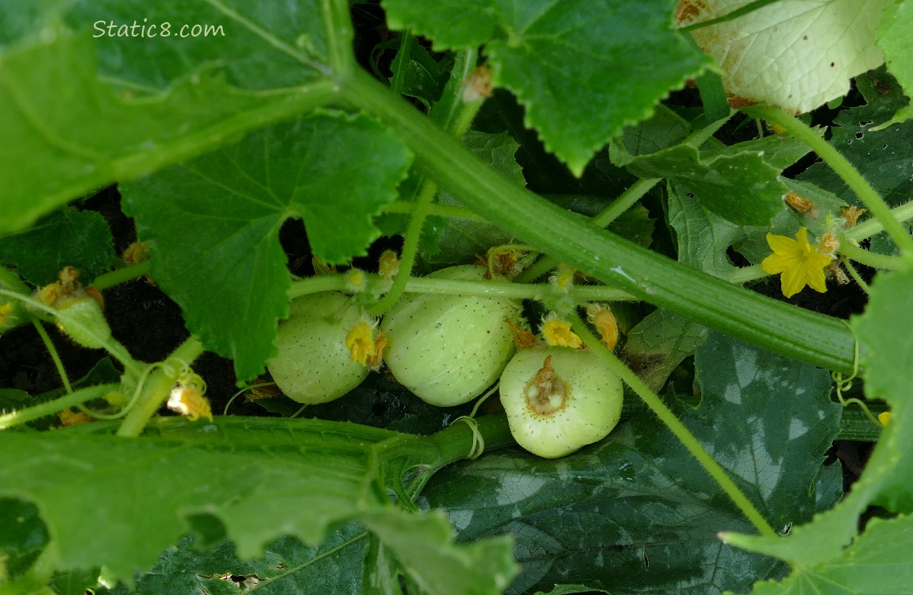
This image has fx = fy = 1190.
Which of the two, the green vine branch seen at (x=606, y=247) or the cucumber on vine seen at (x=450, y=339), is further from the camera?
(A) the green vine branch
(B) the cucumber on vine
(B) the cucumber on vine
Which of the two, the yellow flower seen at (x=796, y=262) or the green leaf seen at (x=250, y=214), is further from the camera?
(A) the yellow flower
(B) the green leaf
(A) the yellow flower
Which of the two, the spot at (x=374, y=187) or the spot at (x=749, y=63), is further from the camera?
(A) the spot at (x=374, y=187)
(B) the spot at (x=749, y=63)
(B) the spot at (x=749, y=63)
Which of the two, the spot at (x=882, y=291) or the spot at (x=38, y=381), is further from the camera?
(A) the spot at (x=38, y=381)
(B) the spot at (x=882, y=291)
(A) the spot at (x=38, y=381)
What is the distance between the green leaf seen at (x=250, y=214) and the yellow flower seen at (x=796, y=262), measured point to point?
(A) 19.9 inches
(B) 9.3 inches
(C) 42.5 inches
(B) 9.3 inches
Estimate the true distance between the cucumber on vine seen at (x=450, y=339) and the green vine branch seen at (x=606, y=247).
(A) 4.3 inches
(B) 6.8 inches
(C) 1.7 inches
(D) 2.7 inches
(A) 4.3 inches
